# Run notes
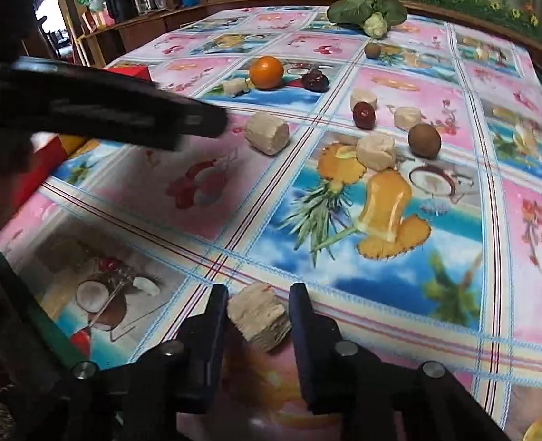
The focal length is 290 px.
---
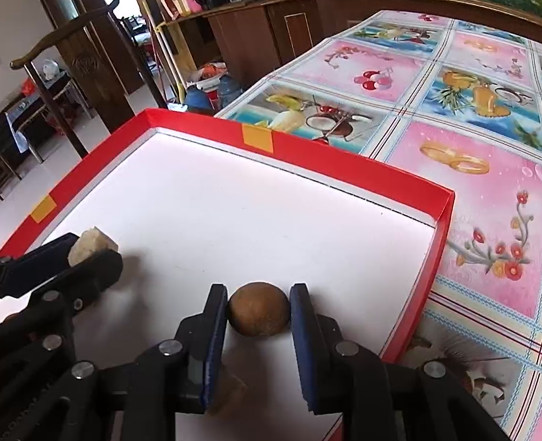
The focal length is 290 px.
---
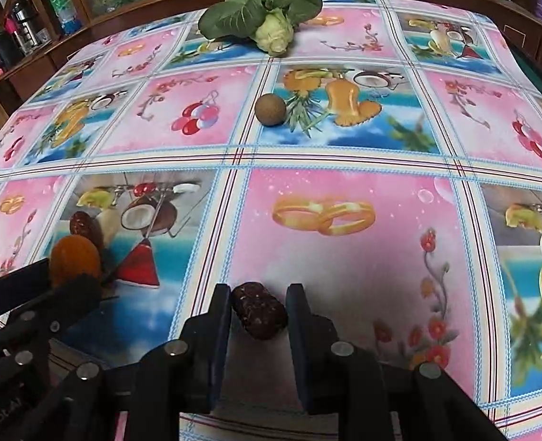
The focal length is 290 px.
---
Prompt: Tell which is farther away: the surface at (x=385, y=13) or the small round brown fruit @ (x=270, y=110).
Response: the surface at (x=385, y=13)

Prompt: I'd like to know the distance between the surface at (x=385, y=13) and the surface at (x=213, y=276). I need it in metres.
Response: approx. 0.375m

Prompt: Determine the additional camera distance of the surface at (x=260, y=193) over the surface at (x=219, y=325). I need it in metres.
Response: approx. 0.072m

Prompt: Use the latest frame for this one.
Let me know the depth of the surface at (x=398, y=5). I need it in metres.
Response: approx. 0.291m

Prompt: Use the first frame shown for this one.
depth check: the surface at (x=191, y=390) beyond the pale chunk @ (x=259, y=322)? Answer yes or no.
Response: no

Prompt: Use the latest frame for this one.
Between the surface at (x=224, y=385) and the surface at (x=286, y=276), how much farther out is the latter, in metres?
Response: approx. 0.025m

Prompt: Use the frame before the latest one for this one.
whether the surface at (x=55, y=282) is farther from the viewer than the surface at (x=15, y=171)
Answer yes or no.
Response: no

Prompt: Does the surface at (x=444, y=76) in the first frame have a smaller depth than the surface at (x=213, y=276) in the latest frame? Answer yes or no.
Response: no

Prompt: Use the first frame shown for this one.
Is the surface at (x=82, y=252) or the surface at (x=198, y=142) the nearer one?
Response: the surface at (x=82, y=252)

